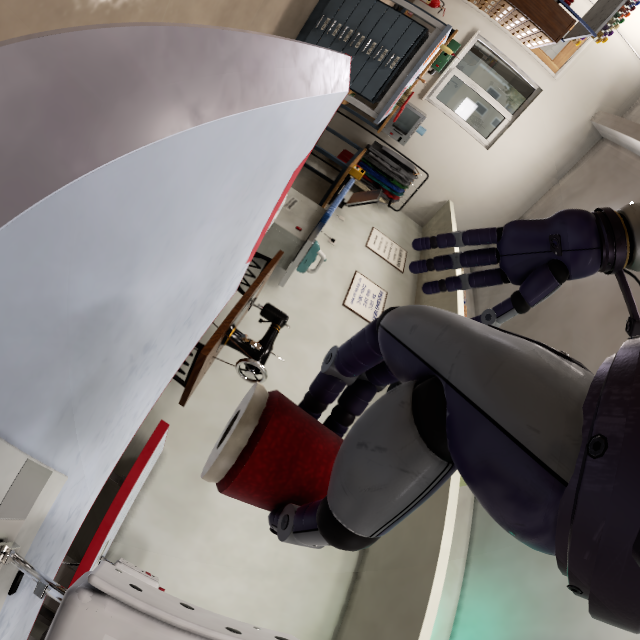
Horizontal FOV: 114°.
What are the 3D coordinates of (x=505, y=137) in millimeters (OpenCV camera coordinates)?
(2414, -2375, 3237)

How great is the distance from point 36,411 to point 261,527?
1710 mm

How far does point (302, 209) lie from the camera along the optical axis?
7.817 ft

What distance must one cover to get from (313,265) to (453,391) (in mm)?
2785

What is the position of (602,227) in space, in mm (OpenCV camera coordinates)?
(254, -83, 202)

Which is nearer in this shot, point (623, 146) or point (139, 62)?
point (139, 62)

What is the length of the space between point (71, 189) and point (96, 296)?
0.078 meters

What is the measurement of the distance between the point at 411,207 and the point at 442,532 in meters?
4.201

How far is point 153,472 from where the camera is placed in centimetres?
135.5

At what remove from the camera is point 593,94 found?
7.530 feet

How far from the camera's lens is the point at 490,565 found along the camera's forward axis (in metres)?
1.602

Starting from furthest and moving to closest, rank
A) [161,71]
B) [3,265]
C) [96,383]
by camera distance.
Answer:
[96,383], [161,71], [3,265]

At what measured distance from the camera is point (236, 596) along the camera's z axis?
1.170 m

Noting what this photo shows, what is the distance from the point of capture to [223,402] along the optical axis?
5.791 feet

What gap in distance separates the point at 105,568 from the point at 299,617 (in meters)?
1.812

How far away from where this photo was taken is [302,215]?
2336 mm

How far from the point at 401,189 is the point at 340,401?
13.535 feet

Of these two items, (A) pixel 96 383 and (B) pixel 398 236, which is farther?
(B) pixel 398 236

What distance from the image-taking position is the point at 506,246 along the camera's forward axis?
290 millimetres

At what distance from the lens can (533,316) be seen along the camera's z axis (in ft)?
9.089

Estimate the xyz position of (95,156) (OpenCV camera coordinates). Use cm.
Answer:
(-8.3, -6.0, 8.8)

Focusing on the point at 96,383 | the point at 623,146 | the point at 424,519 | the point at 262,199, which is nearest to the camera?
the point at 96,383

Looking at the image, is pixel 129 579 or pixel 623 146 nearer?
pixel 129 579
